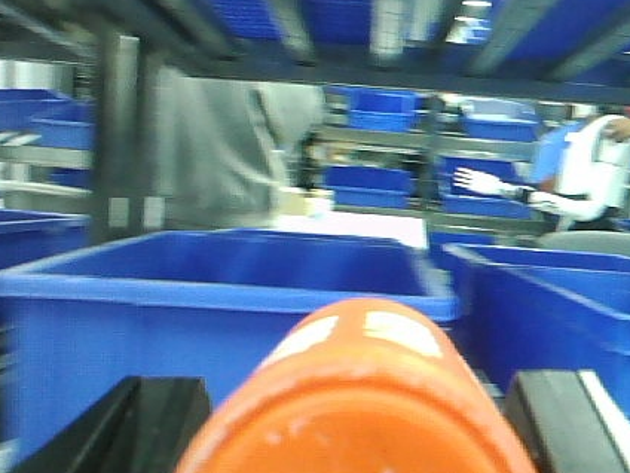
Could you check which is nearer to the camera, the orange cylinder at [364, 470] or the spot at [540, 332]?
The closer one is the orange cylinder at [364, 470].
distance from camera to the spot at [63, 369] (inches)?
It's roughly 22 inches from the lens.
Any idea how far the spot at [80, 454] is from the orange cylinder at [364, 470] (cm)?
It's about 4 centimeters.
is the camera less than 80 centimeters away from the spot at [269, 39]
no
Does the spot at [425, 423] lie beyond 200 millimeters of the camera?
no
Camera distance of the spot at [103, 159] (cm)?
109 centimeters or so.
